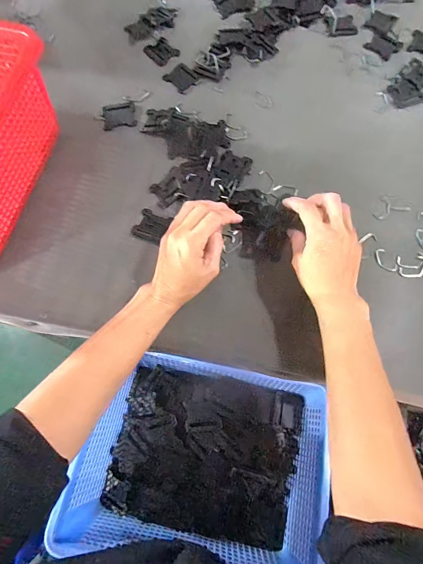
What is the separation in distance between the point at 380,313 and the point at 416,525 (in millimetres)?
290

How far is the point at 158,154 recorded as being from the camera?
0.44 meters

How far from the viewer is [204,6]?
1.805 feet

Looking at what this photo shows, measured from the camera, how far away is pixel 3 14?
548 millimetres

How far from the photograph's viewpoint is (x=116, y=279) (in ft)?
1.31

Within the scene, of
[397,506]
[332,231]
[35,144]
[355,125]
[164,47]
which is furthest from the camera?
[164,47]

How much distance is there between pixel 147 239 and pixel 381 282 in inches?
14.12

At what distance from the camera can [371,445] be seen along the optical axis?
269mm

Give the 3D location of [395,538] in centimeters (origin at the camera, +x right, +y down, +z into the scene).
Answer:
(14.0, 19.5, 23.0)

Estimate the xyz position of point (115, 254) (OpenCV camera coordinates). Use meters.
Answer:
(-0.129, -0.038, 0.409)

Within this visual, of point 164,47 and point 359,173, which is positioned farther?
point 164,47

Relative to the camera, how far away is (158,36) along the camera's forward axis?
20.64 inches

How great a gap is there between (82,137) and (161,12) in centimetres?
28.8

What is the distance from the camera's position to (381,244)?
0.39m

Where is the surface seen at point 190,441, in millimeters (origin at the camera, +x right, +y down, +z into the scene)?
(-29, 222, 421)

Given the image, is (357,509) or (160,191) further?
(160,191)

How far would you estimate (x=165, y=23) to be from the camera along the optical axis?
52.9 centimetres

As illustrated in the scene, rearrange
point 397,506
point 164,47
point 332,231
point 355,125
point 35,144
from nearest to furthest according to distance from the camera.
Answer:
point 397,506 < point 332,231 < point 35,144 < point 355,125 < point 164,47

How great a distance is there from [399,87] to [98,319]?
0.57 m

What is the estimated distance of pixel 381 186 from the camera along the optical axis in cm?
42.9

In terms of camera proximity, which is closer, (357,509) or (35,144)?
(357,509)

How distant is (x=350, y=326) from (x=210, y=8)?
0.61 metres

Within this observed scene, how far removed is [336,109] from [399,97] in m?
0.10
